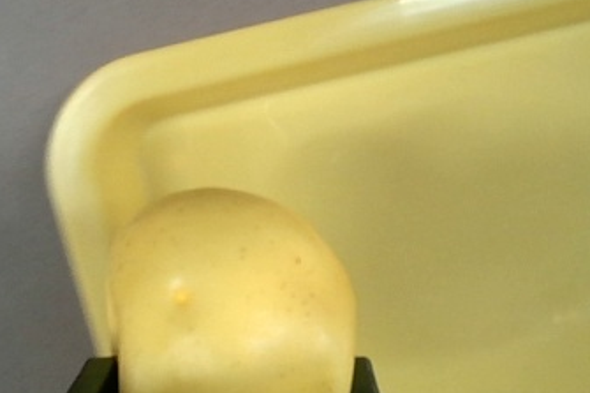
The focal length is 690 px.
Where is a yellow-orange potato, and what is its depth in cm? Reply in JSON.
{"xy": [228, 351], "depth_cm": 12.3}
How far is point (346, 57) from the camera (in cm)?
23.7
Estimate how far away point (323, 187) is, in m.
0.252
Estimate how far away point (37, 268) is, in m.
0.256
